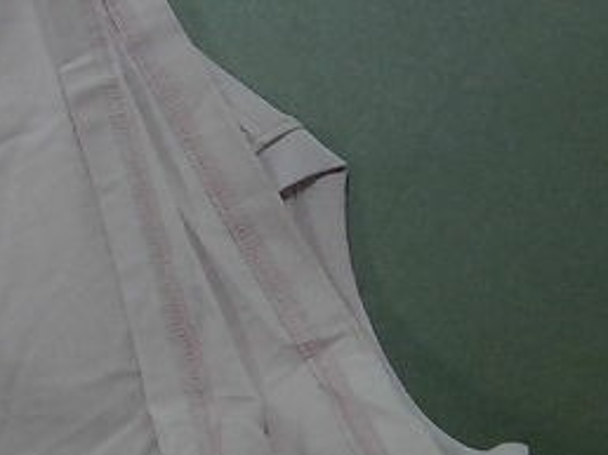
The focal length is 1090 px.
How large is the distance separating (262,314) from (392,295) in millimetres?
43

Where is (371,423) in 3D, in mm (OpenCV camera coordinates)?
(20, 58, 322)

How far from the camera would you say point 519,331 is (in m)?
0.359

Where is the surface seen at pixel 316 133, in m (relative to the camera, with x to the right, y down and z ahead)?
(0.004, -0.032, 0.383)

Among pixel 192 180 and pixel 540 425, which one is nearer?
pixel 540 425

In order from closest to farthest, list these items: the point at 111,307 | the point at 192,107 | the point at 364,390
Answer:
the point at 364,390 → the point at 111,307 → the point at 192,107

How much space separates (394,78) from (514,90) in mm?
40

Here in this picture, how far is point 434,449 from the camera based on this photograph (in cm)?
31.0

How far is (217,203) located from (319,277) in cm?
4.4

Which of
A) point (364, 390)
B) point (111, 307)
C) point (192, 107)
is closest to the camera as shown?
point (364, 390)

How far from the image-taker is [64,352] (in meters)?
0.361

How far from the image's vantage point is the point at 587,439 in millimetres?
348

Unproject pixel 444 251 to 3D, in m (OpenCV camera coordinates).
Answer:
(0.046, 0.008, 0.369)

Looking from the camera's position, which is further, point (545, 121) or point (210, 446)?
point (545, 121)

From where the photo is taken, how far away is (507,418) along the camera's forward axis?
35.1cm

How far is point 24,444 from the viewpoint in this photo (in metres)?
0.352

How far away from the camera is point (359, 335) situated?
13.92 inches

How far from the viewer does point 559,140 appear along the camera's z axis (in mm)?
379

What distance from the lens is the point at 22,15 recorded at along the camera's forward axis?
0.400 meters

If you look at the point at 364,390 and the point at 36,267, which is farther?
the point at 36,267

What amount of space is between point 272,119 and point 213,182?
3.1 centimetres

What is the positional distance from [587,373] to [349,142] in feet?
0.357

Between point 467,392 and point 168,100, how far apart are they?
14.4 cm
